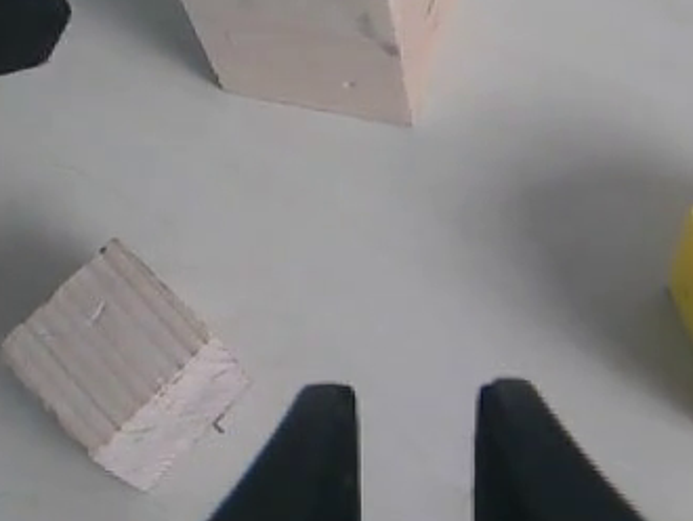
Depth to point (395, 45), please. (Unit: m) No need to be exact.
It's about 0.35 meters away.
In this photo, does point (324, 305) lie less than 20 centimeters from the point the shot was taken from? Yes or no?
no
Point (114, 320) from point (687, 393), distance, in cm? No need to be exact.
About 19 centimeters apart.
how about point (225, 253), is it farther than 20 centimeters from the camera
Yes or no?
yes
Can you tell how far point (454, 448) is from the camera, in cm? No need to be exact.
About 35 centimeters.
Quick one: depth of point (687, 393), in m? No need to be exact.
The depth is 0.34 meters.
